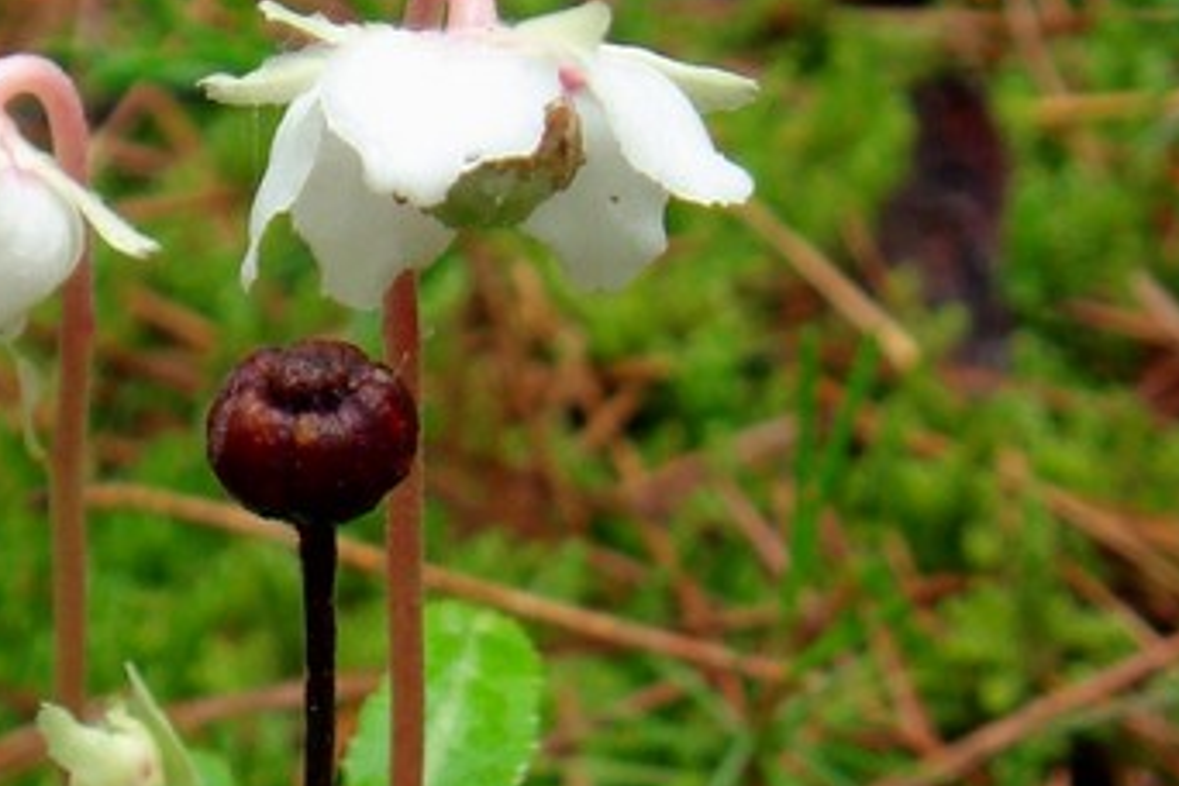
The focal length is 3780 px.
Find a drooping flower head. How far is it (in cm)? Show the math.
Position in the image: (477, 136)
Endpoints: (208, 87), (746, 177)
Span in pixels = sqrt((746 - 208)^2 + (177 - 87)^2) = 545 px
Real span: about 1.7 cm
Depth = focal length * real span / span in pixels = 3780 * 1.7 / 545 = 11.8 cm
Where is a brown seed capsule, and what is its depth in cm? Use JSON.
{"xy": [311, 432], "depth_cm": 11.6}
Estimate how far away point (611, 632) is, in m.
0.195
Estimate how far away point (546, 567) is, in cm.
20.1
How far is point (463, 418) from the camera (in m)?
0.212
